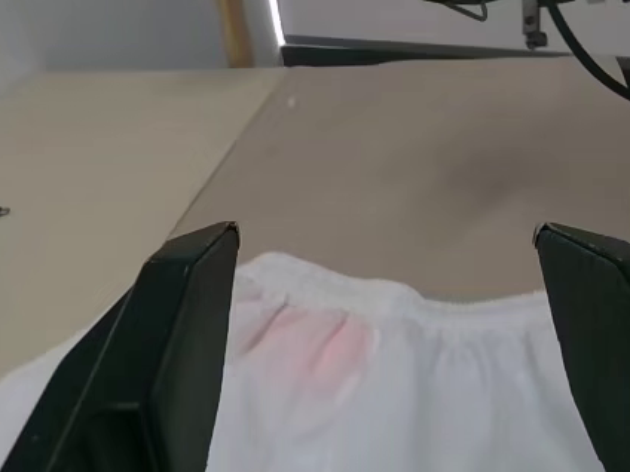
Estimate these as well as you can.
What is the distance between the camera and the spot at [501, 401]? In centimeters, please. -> 29.3 cm
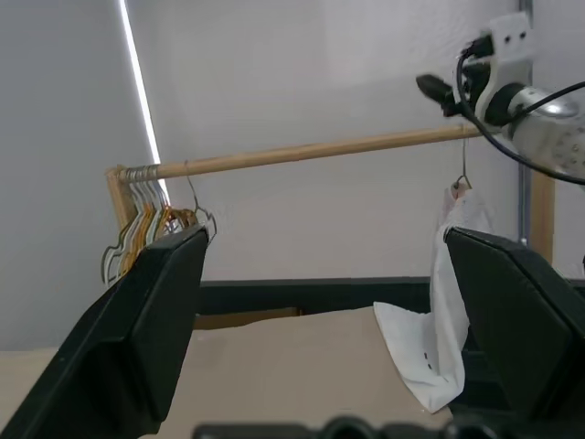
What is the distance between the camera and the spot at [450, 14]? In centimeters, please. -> 95.8 cm
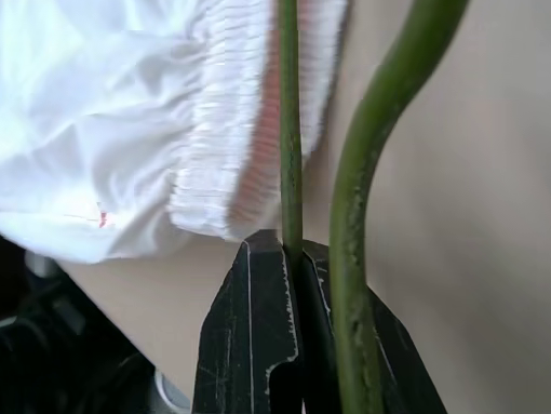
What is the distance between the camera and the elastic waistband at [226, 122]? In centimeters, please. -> 12.5 cm
